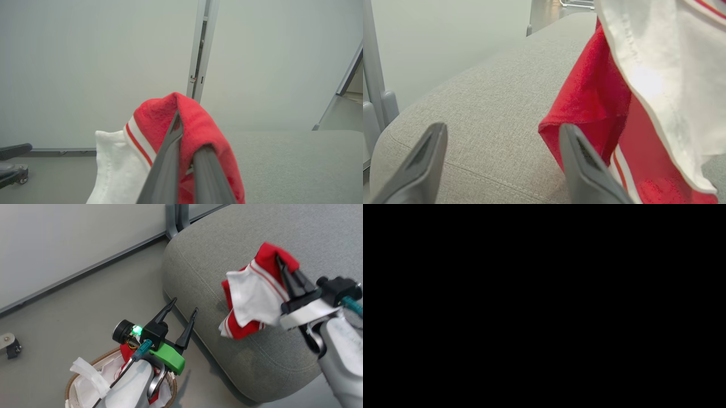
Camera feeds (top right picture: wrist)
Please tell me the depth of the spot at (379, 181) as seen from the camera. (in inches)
Roughly 15in
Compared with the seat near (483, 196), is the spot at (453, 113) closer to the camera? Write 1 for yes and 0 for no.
0
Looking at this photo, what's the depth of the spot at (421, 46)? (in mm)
Roughly 757mm
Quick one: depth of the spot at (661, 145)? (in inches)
Roughly 7in
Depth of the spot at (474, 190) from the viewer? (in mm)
Roughly 324mm
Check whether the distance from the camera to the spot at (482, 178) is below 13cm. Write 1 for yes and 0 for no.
0
